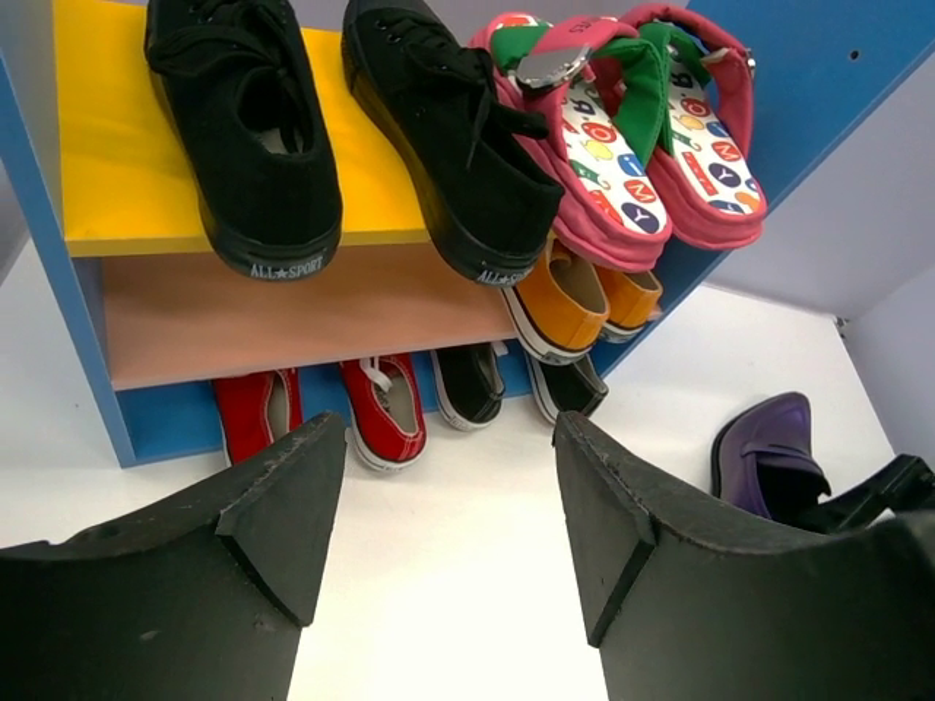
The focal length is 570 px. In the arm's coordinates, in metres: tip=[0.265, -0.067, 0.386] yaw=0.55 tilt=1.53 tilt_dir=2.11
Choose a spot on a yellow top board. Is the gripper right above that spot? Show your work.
Yellow top board: at (127, 186)
Spot straight below the gripper: (303, 658)
Offset right in the image ≈ -0.142 m
Offset up in the image ≈ 0.164 m
Image right, in the arm's axes = (cos(yaw), sin(yaw)) = (cos(0.55), sin(0.55)) = (0.853, 0.523)
Image up, in the arm's axes = (-sin(yaw), cos(yaw)) = (-0.523, 0.853)
Move = offset right × image right + offset up × image up = -0.142 × (0.853, 0.523) + 0.164 × (-0.523, 0.853) = (-0.207, 0.066) m
New position = tip + move = (0.265, -0.067) + (-0.207, 0.066) = (0.058, -0.001) m
Distance to move = √((-0.207)² + 0.066²) = 0.217 m
Lined up (within 0.02 m)? 0.217 ≥ 0.02, so no
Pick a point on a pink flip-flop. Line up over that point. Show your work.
Pink flip-flop: at (703, 178)
Spot straight below the gripper: (303, 658)
Offset right in the image ≈ 0.203 m
Offset up in the image ≈ 0.271 m
Image right, in the arm's axes = (cos(yaw), sin(yaw)) = (cos(0.55), sin(0.55)) = (0.853, 0.523)
Image up, in the arm's axes = (-sin(yaw), cos(yaw)) = (-0.523, 0.853)
Move = offset right × image right + offset up × image up = 0.203 × (0.853, 0.523) + 0.271 × (-0.523, 0.853) = (0.031, 0.337) m
New position = tip + move = (0.265, -0.067) + (0.031, 0.337) = (0.296, 0.270) m
Distance to move = √(0.031² + 0.337²) = 0.338 m
Lined up already (within 0.02 m)? 0.338 ≥ 0.02, so no
